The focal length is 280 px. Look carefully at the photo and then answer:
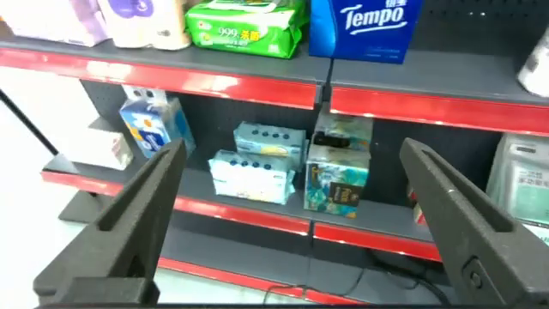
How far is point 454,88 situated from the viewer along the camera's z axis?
402 millimetres

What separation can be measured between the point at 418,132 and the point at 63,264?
83.6 cm

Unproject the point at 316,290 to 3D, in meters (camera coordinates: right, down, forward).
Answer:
(0.139, 0.443, 0.938)

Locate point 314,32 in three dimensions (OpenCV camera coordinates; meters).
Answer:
(0.063, -0.204, 0.455)

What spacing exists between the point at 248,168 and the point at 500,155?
63.1 centimetres

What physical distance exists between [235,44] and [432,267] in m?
0.98

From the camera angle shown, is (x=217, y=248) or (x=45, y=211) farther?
(x=45, y=211)

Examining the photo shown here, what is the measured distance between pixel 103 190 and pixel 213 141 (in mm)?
354

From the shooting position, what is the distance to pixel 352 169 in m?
0.58

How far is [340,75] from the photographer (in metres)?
0.44

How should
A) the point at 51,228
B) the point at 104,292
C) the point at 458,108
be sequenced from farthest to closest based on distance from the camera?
the point at 51,228
the point at 458,108
the point at 104,292

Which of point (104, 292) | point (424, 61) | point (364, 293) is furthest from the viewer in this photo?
point (364, 293)

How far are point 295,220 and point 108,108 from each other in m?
0.76

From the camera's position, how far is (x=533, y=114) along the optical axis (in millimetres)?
380

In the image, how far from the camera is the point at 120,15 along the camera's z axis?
0.48 metres

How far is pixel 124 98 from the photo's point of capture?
927mm

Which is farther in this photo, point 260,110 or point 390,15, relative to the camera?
point 260,110

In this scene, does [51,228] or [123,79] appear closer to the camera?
[123,79]

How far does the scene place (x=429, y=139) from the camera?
0.78 metres

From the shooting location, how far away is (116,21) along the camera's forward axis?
49.1 centimetres

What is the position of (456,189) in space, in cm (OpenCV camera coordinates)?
(6.2, 1.1, 9.6)

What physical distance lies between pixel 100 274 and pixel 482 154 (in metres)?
0.93

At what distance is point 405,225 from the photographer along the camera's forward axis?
0.70 metres
